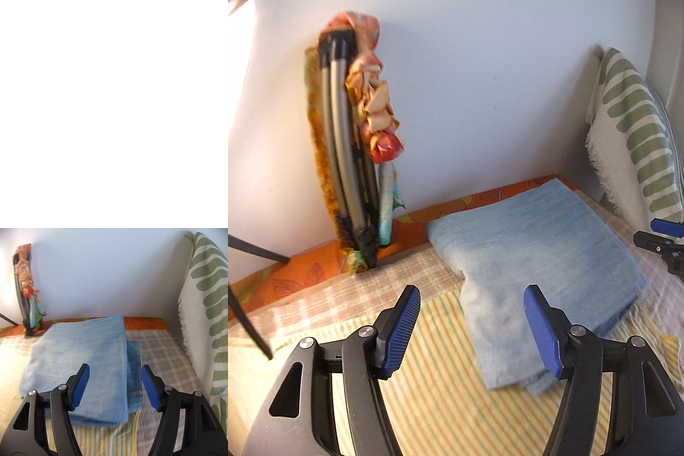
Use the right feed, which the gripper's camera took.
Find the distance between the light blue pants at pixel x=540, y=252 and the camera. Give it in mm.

274 millimeters.

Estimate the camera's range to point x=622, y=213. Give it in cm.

43.1 centimeters.

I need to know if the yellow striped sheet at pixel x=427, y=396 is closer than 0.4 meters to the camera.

Yes.

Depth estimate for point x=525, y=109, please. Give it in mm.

367 millimeters.

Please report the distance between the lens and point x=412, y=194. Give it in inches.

14.5 inches.

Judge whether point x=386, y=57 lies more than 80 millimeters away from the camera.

Yes.

